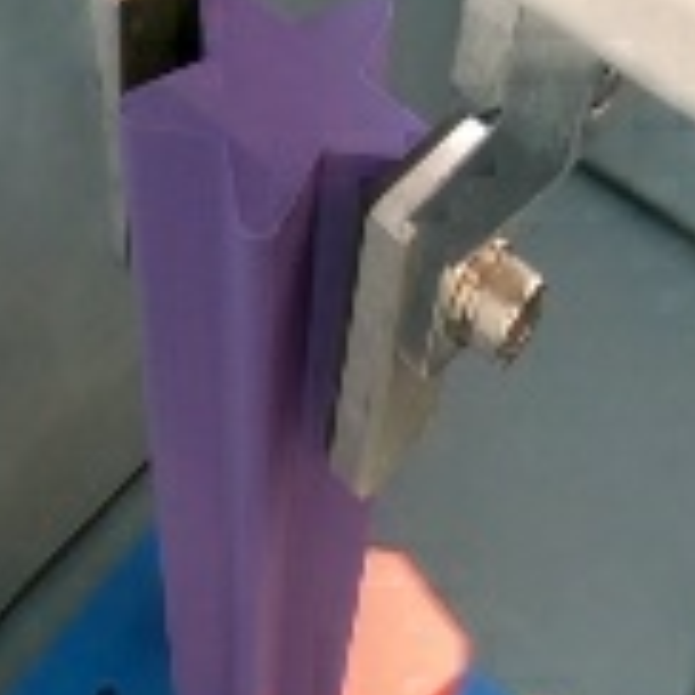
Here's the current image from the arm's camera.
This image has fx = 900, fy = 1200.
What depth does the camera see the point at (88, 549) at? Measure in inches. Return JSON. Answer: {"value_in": 16.4}
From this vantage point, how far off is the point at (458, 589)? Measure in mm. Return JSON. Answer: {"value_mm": 432}
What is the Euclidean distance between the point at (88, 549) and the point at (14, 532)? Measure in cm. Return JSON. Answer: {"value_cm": 3.9}
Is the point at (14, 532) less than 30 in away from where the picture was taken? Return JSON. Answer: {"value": true}
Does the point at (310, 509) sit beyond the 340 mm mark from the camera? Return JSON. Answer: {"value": false}
